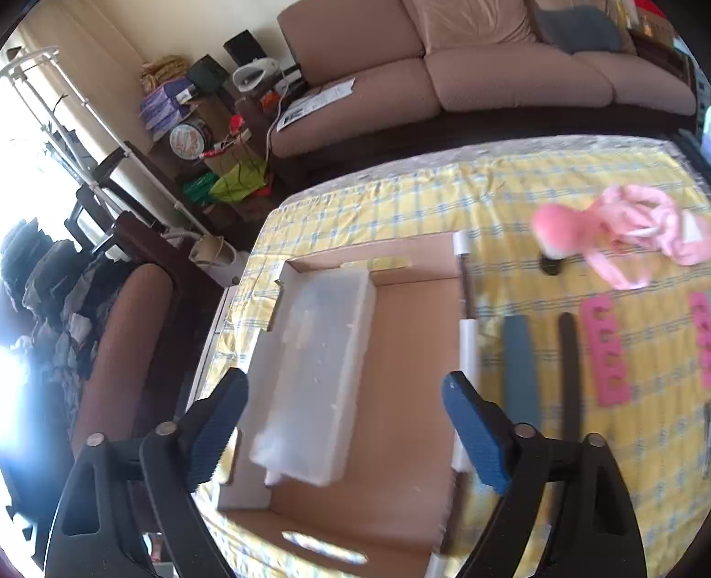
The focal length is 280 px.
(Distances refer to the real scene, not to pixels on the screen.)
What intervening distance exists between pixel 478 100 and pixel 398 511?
920mm

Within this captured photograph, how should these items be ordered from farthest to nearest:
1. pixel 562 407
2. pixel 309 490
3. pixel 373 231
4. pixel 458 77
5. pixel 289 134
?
1. pixel 289 134
2. pixel 458 77
3. pixel 373 231
4. pixel 309 490
5. pixel 562 407

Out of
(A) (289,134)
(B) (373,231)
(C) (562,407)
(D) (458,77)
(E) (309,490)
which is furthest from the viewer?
(A) (289,134)

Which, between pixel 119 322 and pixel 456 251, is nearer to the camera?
pixel 456 251

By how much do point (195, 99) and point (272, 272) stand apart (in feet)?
4.93

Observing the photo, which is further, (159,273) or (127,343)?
(159,273)

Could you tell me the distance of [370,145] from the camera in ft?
2.79

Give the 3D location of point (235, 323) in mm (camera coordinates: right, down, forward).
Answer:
(-161, 47, 351)

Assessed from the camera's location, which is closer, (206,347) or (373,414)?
(373,414)

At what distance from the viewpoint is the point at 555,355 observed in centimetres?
18.0

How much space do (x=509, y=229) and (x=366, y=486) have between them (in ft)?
0.91

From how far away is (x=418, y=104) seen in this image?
27.45 inches

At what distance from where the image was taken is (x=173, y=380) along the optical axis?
25.84 inches

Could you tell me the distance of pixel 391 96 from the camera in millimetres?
708

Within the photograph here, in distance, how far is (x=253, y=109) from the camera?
81.9 cm

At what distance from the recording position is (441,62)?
71.9cm

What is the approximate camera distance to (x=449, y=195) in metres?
0.32

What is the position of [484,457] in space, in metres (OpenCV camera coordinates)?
(0.041, 0.052, 0.070)

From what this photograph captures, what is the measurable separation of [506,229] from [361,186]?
23.1 centimetres

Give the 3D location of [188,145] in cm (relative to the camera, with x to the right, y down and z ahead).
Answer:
(-92.4, -81.0, 121.5)

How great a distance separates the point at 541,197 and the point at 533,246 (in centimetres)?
7.6

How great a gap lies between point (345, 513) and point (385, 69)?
1.27 m

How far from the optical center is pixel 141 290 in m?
0.62
